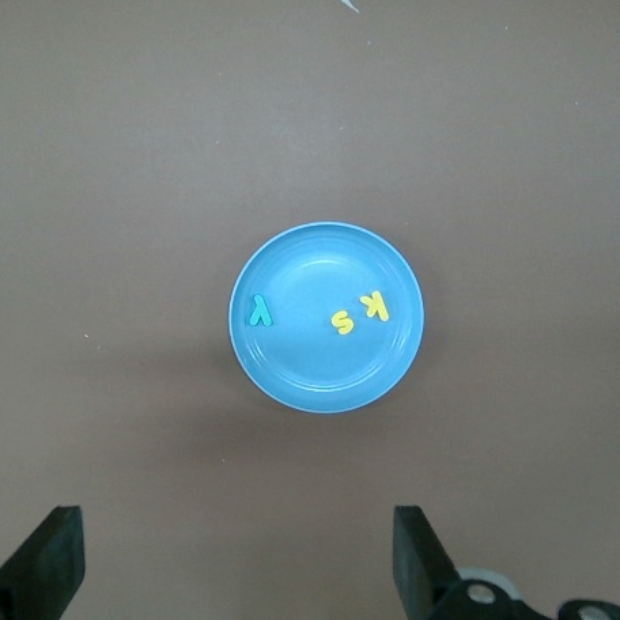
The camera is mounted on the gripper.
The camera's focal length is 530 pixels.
Which 3D move takes the yellow letter near x=343, y=322 to the blue plate near x=328, y=299, stated as camera left/right, up/down and forward/back distances? In inches, please.
0.6 inches to the left, 0.9 inches up and 0.1 inches back.
Is the blue plate near x=328, y=299 too wide for the robot's fingers, which open to 5.2 inches? Answer yes or no.
Yes.
